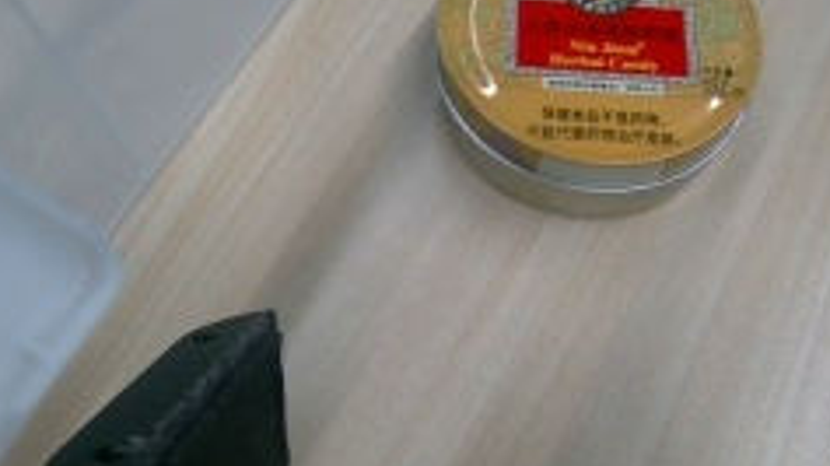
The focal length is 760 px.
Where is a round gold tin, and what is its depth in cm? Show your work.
Pixel: (600, 54)
Endpoints: (439, 57), (758, 57)
Size in pixels = 758 - 439 = 319 px
Physical size ≈ 6.7 cm
Depth = focal length * physical size / size in pixels = 760 * 6.7 / 319 = 16.0 cm
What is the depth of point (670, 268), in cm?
16.9
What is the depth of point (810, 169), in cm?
17.9
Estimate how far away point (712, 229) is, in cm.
17.3
